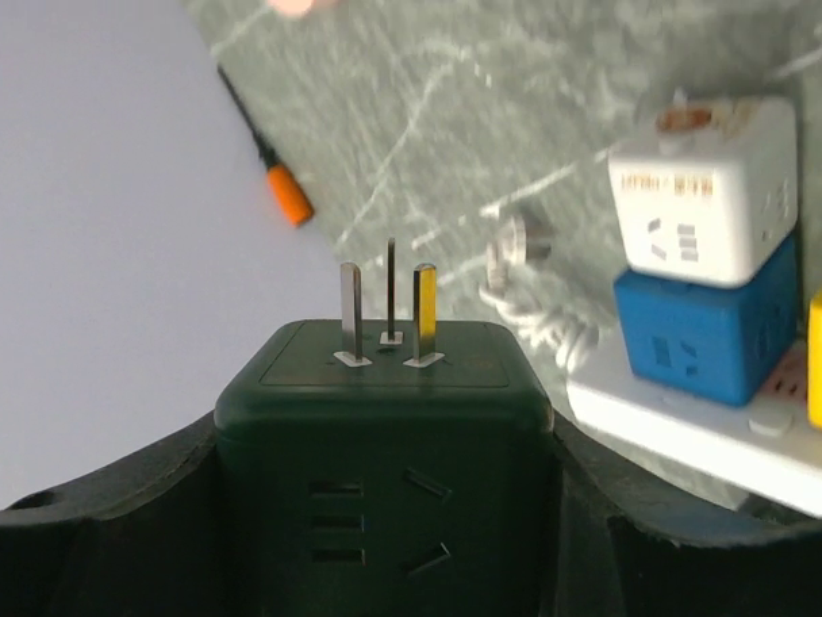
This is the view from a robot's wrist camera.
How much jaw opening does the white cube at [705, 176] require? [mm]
74 mm

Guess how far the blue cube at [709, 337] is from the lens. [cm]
Around 25.0 cm.

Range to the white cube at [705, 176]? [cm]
Close to 21.8 cm.

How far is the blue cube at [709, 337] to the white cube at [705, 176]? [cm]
It's about 7.1 cm.

